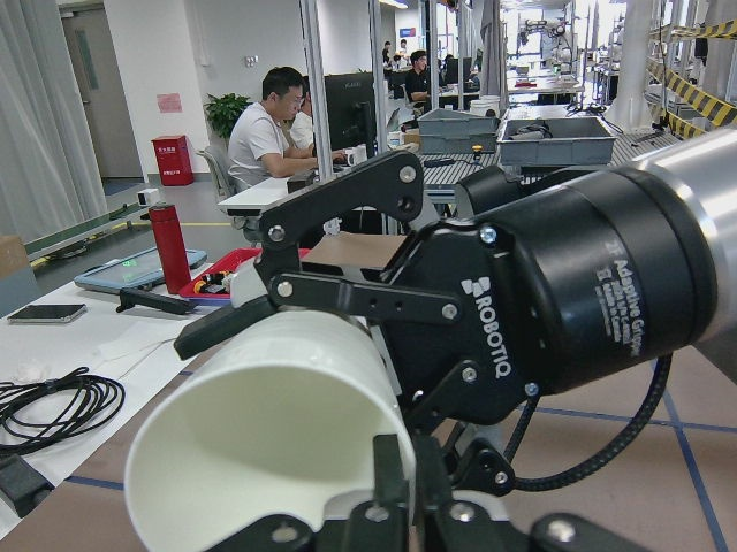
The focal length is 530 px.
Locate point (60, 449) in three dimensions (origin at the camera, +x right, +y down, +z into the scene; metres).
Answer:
(-0.477, 0.262, 0.817)

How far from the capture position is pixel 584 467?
0.237 meters

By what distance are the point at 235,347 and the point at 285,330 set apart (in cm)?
1.6

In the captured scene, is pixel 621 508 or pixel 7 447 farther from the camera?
pixel 7 447

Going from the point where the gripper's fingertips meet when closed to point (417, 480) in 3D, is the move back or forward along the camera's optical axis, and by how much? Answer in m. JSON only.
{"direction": "back", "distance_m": 0.019}

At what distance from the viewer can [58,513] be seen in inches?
23.38

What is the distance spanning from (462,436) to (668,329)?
0.286 feet

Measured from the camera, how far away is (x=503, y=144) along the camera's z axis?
195.7 cm

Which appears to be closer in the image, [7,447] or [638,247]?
[638,247]

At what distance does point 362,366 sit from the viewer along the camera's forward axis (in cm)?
15.6

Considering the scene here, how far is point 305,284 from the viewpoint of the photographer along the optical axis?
18.2 centimetres

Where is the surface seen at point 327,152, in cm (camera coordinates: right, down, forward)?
(-11.0, -31.9, 135.1)

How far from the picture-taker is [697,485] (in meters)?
0.574

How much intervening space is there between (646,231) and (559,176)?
6.7cm

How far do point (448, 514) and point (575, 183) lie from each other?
13.4 cm

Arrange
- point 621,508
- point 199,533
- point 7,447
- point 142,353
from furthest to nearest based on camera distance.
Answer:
point 142,353, point 7,447, point 621,508, point 199,533

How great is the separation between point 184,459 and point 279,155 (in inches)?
98.96

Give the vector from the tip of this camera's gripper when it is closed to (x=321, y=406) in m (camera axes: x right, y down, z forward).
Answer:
(-0.031, -0.008, 0.044)

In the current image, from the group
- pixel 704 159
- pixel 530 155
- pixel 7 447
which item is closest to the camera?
pixel 704 159

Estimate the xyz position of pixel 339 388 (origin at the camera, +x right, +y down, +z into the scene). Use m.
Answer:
(-0.012, 0.043, 0.207)

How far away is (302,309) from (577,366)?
97 millimetres

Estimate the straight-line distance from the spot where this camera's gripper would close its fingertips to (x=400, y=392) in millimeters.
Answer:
42

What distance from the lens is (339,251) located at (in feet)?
4.409

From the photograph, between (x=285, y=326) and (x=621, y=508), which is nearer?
(x=285, y=326)

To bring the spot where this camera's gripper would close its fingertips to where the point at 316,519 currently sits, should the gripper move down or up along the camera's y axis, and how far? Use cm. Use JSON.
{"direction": "down", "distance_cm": 2.3}

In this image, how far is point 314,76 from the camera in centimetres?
129.7

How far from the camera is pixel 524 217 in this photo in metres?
0.187
